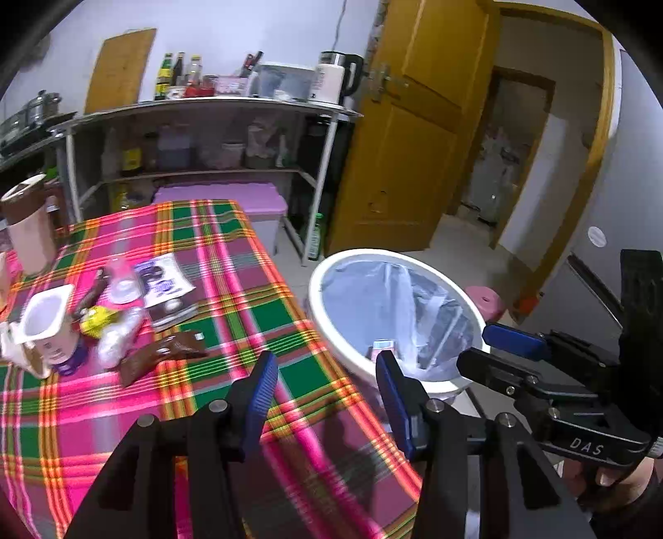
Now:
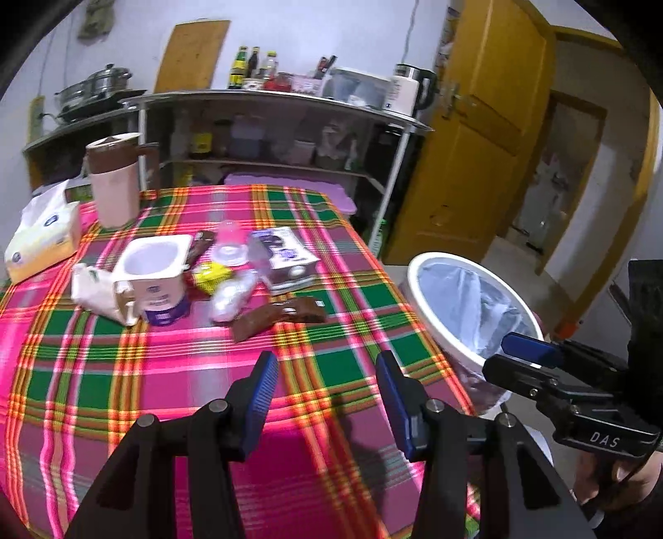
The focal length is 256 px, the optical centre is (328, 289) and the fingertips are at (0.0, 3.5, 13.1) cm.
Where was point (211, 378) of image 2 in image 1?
[106, 425]
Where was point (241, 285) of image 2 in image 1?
[123, 328]
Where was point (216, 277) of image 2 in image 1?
[100, 323]
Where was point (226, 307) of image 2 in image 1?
[108, 354]
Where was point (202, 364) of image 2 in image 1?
[99, 411]
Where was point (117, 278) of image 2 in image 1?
[21, 339]
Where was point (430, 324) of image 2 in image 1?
[330, 341]
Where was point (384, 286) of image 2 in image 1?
[279, 303]
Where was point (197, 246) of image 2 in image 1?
[95, 286]
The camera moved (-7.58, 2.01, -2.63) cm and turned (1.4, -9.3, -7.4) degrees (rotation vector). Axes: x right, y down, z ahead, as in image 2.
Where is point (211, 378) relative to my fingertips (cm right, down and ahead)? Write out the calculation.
In image 1: (106, 425)
Lens distortion: too large to triangulate
Depth ≈ 16.9 cm
Right of the camera ≈ -8.8 cm
Down from the camera ≈ 6.7 cm
Offset = (right, down, depth) - fingertips = (-8.8, 6.7, 16.9) - (0.0, 3.5, 13.1) = (-8.8, 3.2, 3.8) cm
Between the fingers? no
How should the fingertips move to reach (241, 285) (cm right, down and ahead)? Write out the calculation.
In image 1: (123, 328)
Lens distortion: too large to triangulate
Depth ≈ 22.2 cm
Right of the camera ≈ -7.9 cm
Down from the camera ≈ -0.4 cm
Offset = (right, down, depth) - fingertips = (-7.9, -0.4, 22.2) - (0.0, 3.5, 13.1) = (-7.9, -3.9, 9.1) cm
Between the fingers? no
